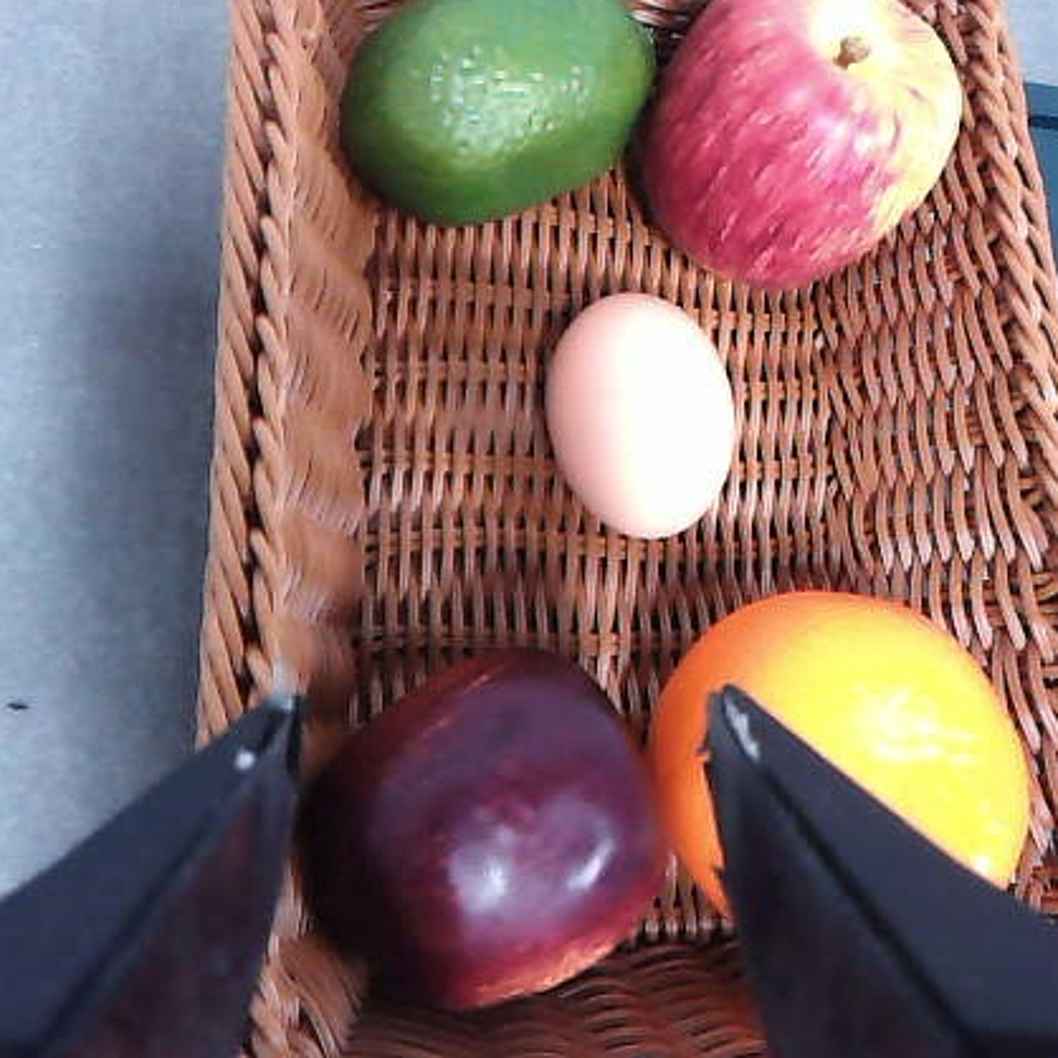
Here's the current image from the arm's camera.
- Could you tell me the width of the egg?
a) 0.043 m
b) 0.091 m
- a
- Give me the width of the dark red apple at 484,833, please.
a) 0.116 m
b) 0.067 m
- b
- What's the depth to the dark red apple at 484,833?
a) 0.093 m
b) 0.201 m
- b
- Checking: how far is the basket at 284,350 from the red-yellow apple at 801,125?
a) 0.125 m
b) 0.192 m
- a
